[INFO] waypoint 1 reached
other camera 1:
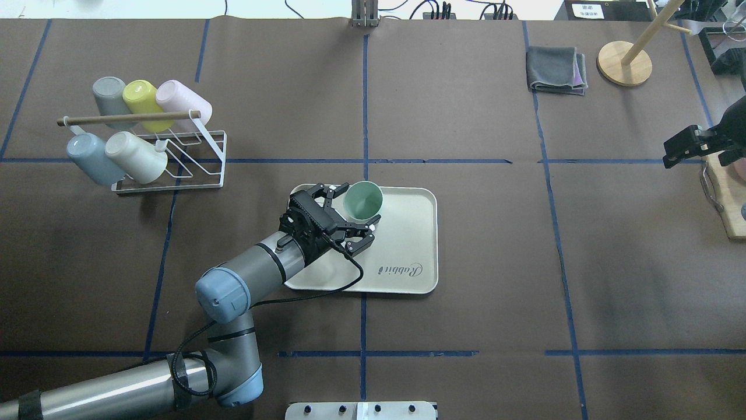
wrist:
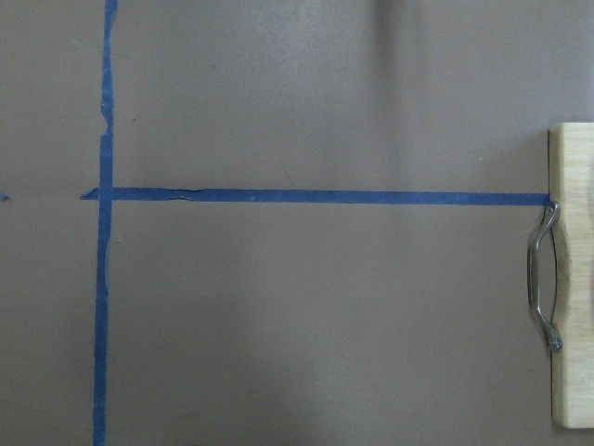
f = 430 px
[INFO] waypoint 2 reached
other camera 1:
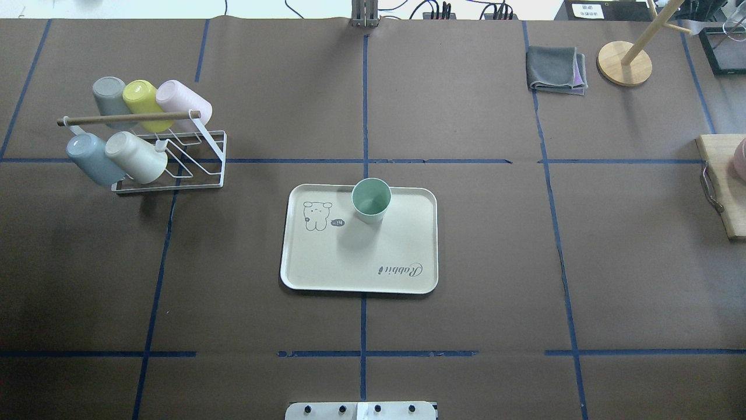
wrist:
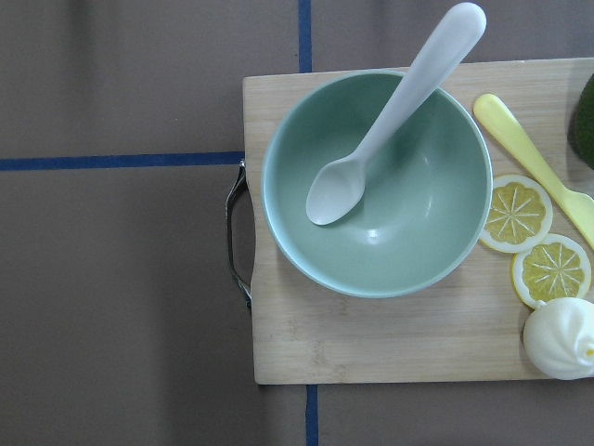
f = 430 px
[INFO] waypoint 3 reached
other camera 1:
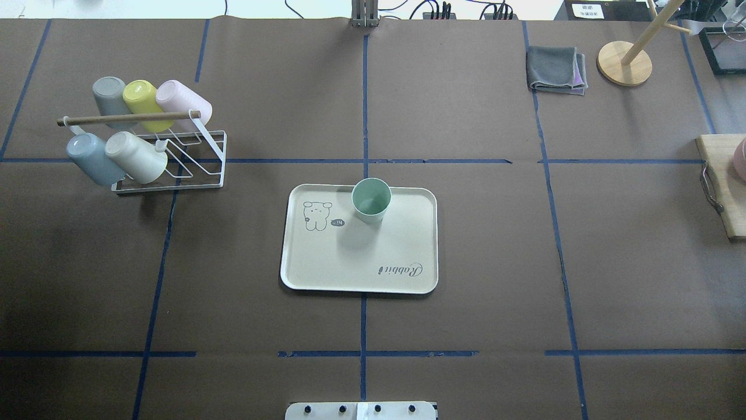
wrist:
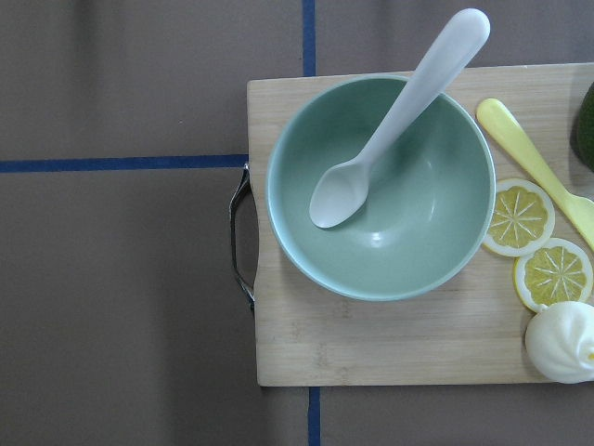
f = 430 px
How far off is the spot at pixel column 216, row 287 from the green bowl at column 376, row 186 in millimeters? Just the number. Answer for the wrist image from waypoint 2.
152

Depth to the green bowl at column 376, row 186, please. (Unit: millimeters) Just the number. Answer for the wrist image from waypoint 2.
307

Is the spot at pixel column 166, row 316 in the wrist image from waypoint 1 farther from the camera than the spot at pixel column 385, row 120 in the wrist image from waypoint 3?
Yes

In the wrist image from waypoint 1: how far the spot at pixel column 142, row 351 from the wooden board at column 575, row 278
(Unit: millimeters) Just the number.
341

